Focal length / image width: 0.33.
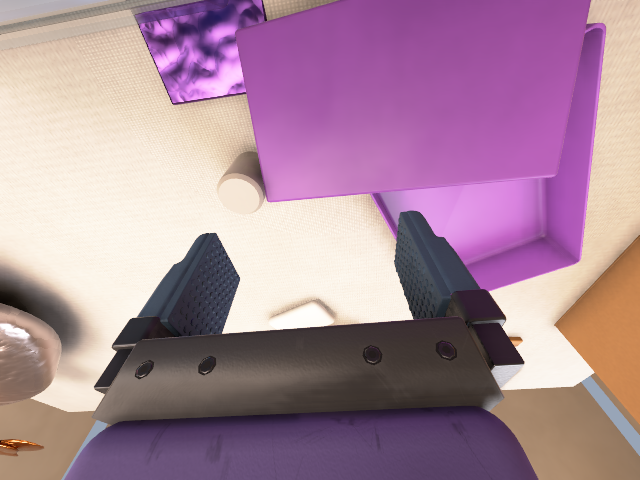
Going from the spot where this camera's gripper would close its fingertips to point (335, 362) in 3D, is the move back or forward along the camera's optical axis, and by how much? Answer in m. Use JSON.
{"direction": "back", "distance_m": 0.074}

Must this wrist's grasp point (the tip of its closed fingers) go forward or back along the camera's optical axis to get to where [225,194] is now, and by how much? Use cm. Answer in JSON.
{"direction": "forward", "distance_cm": 13.4}

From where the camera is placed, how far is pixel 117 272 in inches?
18.11

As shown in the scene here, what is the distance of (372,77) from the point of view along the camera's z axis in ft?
0.710

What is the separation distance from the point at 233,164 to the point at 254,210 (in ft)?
0.200

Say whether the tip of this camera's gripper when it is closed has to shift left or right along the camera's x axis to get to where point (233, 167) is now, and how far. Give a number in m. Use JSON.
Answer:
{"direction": "left", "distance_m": 0.095}

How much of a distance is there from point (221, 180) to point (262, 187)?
0.146ft

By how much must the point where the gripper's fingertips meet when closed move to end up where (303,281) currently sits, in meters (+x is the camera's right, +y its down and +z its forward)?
(-0.029, 0.081, 0.349)

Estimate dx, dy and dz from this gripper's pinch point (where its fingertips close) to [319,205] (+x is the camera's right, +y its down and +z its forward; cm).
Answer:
(0.4, -5.9, 23.4)

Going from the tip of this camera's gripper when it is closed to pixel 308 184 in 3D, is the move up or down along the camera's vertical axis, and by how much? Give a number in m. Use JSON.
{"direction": "up", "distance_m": 0.068}

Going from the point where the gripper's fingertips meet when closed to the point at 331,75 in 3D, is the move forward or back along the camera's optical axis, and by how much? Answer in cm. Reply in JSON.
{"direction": "forward", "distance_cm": 9.1}

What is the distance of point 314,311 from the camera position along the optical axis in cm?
51.1

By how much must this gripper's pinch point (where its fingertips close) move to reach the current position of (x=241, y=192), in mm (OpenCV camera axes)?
(-84, -59, 132)

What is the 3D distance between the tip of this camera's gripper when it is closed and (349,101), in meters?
0.173

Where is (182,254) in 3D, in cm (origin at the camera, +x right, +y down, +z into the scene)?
(-25.5, 2.7, 43.0)

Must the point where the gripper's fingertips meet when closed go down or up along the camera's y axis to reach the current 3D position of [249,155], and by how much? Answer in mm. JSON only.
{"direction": "up", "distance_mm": 113}

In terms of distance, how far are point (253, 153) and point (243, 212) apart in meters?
0.084

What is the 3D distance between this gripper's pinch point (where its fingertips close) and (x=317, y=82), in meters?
0.186

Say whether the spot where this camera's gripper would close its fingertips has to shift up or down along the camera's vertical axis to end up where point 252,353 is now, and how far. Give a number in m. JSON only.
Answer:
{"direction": "down", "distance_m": 0.025}

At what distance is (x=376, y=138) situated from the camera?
0.233 m
